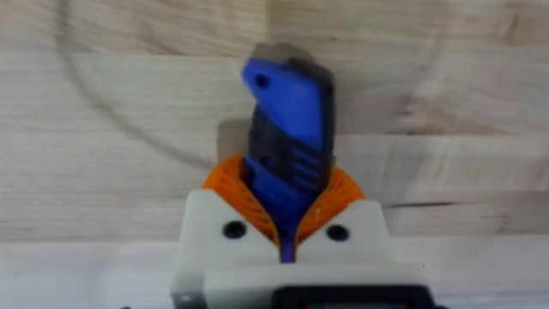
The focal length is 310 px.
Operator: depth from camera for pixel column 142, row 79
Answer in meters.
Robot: Its depth is about 0.169 m.
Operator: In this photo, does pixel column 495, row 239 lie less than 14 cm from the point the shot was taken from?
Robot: No
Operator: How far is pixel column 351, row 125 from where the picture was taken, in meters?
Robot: It's roughly 0.192 m from the lens.
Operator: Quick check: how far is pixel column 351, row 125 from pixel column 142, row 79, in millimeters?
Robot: That's roughly 122 mm.
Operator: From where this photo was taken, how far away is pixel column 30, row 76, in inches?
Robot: It's about 6.5 in away.
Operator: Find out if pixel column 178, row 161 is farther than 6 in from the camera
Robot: Yes
